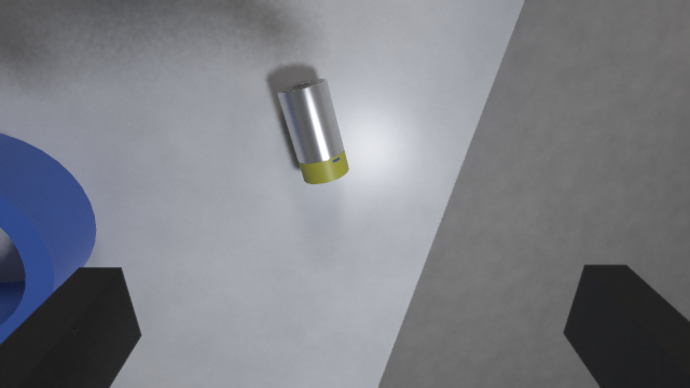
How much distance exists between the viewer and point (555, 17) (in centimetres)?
101.5

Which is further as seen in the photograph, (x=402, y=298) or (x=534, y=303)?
(x=534, y=303)

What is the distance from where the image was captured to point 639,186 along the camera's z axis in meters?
1.271

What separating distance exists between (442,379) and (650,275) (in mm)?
853

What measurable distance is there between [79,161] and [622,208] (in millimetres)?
1517

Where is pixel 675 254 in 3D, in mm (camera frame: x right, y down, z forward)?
(1199, 221, 1417)

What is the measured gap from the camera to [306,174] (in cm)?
20.8

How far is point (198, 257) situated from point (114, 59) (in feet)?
0.378

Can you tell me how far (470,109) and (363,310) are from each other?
152 mm

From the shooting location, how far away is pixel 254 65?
0.665ft

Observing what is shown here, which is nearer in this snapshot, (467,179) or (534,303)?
(467,179)

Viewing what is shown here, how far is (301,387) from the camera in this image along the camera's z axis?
0.288 metres

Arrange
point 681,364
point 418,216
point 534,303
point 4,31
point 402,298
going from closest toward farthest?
point 681,364, point 4,31, point 418,216, point 402,298, point 534,303

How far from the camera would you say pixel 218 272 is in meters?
0.241

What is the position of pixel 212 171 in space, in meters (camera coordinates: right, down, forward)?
(-0.074, -0.012, 0.218)

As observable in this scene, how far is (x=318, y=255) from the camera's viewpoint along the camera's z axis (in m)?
0.251

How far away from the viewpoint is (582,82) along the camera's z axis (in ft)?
3.599
